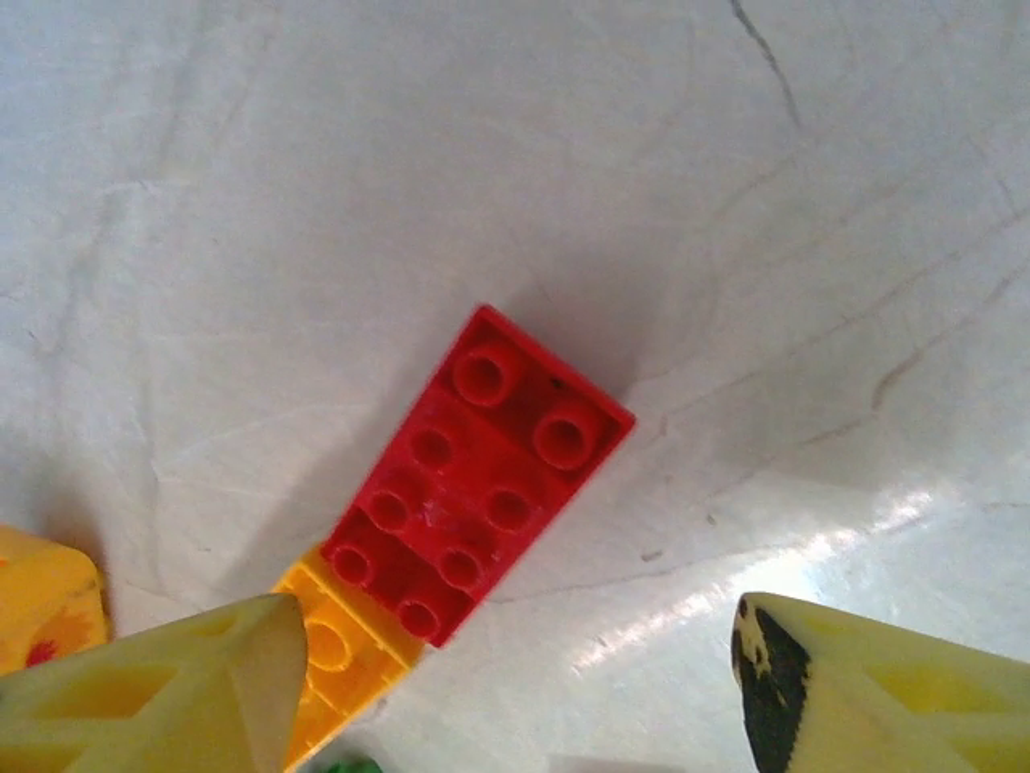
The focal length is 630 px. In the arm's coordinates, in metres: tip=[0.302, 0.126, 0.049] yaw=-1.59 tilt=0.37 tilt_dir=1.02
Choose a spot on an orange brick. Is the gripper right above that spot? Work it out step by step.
Orange brick: pixel (340, 661)
Going straight down, the gripper lands at: (576, 512)
Offset right in the image ≈ -0.044 m
Offset up in the image ≈ -0.031 m
Image right, in the arm's axes = (cos(yaw), sin(yaw)) = (cos(-1.59), sin(-1.59)) = (-0.019, -1.000)
Image up, in the arm's axes = (-sin(yaw), cos(yaw)) = (1.000, -0.019)
Move = offset right × image right + offset up × image up = -0.044 × (-0.019, -1.000) + (-0.031) × (1.000, -0.019) = (-0.030, 0.045) m
Target = tip + move = (0.302, 0.126) + (-0.030, 0.045) = (0.272, 0.171) m
Distance to move = √((-0.030)² + 0.045²) = 0.054 m
Lined up (within 0.02 m)? 0.054 ≥ 0.02, so no
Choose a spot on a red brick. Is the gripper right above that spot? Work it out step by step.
Red brick: pixel (475, 475)
Going straight down, the gripper lands at: (576, 512)
Offset right in the image ≈ -0.012 m
Offset up in the image ≈ 0.016 m
Image right, in the arm's axes = (cos(yaw), sin(yaw)) = (cos(-1.59), sin(-1.59)) = (-0.019, -1.000)
Image up, in the arm's axes = (-sin(yaw), cos(yaw)) = (1.000, -0.019)
Move = offset right × image right + offset up × image up = -0.012 × (-0.019, -1.000) + 0.016 × (1.000, -0.019) = (0.016, 0.012) m
Target = tip + move = (0.302, 0.126) + (0.016, 0.012) = (0.318, 0.138) m
Distance to move = √(0.016² + 0.012²) = 0.02000 m
Lined up (within 0.02 m)? 0.02000 ≥ 0.02, so no
